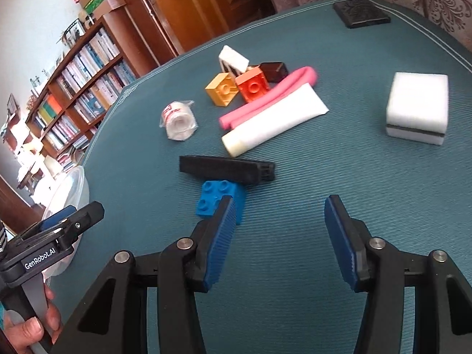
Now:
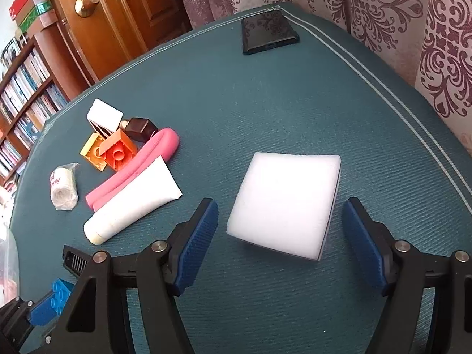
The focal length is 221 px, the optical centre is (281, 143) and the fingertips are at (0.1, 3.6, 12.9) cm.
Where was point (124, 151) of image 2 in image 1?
[259, 85]
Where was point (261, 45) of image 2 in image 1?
[362, 21]
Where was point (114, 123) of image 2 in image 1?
[243, 67]
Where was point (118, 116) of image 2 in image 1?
[245, 62]
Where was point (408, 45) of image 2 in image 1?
out of view
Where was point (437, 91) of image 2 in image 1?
out of view
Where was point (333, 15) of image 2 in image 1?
[414, 3]
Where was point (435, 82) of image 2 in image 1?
out of view
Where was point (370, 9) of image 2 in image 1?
out of view
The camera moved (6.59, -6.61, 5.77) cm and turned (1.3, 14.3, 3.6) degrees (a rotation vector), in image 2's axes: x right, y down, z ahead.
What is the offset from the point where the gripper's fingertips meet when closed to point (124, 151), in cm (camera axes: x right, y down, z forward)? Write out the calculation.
Match in image 1: (259, 85)
Lens distortion: too large to triangulate
Depth ≈ 18.0 cm
Right of the camera ≈ -15.7 cm
Down from the camera ≈ 0.8 cm
From the fingertips = (right, down, depth) - fingertips = (-15.7, 0.8, 18.0) - (0.1, 3.6, 12.9) = (-15.8, -2.8, 5.1) cm
Between the fingers? no
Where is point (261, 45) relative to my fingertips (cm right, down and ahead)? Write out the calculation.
Match in image 1: (362, 21)
Lens distortion: too large to triangulate
Depth ≈ 26.9 cm
Right of the camera ≈ -2.5 cm
Down from the camera ≈ -12.9 cm
From the fingertips = (right, down, depth) - fingertips = (-2.5, -12.9, 26.9) - (0.1, 3.6, 12.9) = (-2.6, -16.5, 14.0) cm
Between the fingers? no
